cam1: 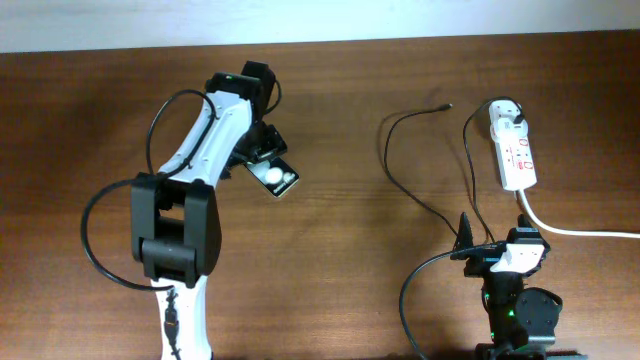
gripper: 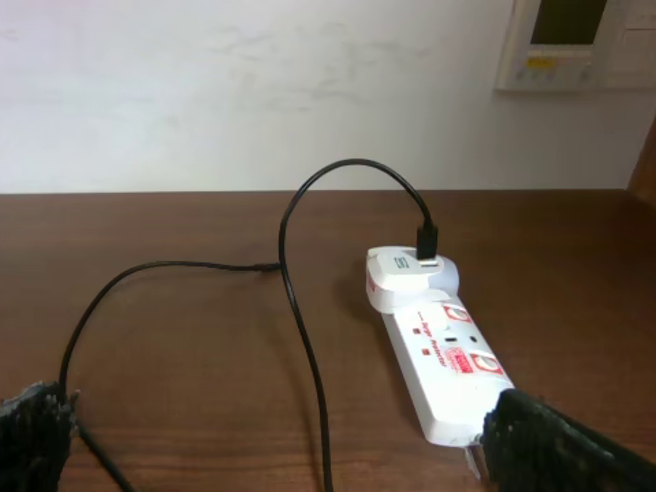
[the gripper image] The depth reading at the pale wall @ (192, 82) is 53 centimeters.
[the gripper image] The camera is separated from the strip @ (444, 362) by 31 centimeters.
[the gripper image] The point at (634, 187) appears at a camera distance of 70 centimeters.
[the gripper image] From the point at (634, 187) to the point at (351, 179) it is 42 centimeters.
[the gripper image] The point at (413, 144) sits 62 centimeters from the camera.
